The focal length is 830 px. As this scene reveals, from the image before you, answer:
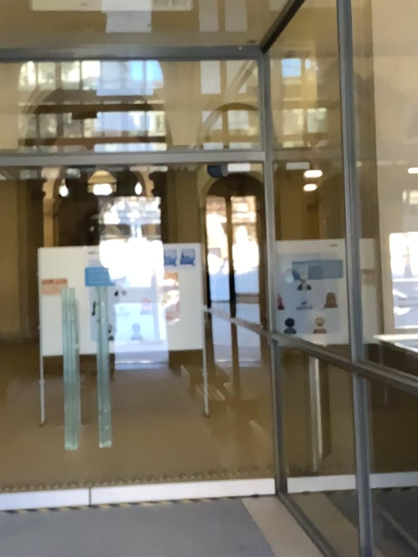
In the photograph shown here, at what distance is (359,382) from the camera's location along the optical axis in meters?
4.02

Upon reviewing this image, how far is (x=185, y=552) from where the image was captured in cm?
463

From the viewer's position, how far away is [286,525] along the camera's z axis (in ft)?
16.5

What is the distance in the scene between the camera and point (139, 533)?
495 cm
